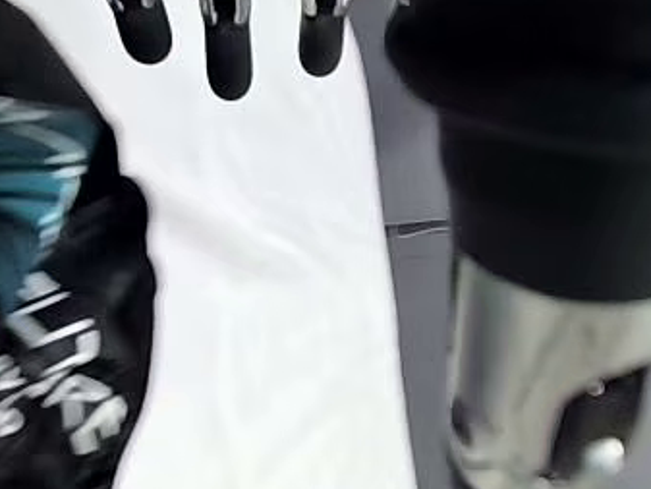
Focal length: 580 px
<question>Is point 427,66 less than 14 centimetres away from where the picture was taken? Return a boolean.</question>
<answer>True</answer>
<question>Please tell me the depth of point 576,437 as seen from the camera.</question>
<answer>8.2 centimetres</answer>
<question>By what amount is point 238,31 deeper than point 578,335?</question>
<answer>10.2 centimetres</answer>
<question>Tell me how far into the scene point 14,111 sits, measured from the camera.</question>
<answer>18.1 centimetres</answer>
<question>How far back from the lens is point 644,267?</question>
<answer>6.7 centimetres</answer>
